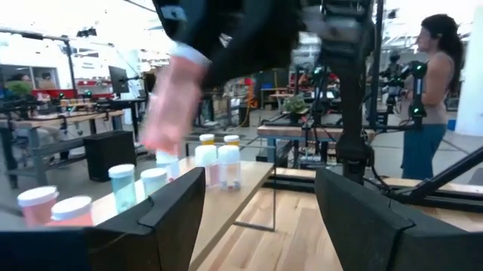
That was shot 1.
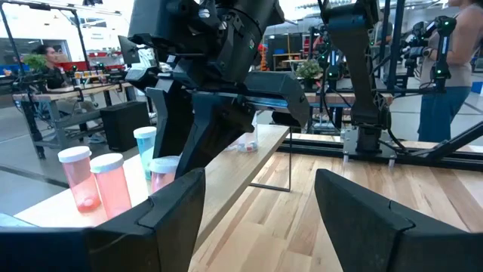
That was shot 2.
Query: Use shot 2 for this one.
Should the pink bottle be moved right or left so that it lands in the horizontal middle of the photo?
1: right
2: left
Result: 1
